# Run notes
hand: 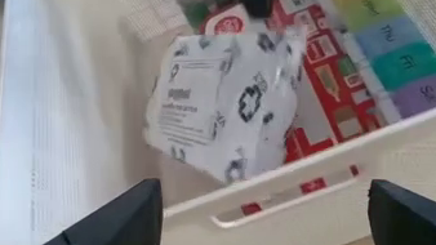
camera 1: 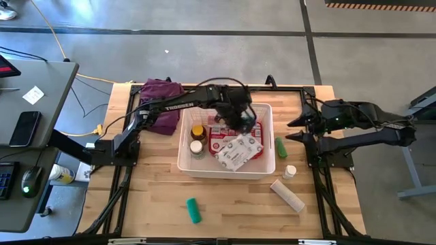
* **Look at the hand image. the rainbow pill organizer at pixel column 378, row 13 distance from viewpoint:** 34.3 cm.
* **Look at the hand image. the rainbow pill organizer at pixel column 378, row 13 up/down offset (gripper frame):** Up: 2.0 cm.
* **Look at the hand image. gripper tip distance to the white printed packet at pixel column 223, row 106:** 22.5 cm.
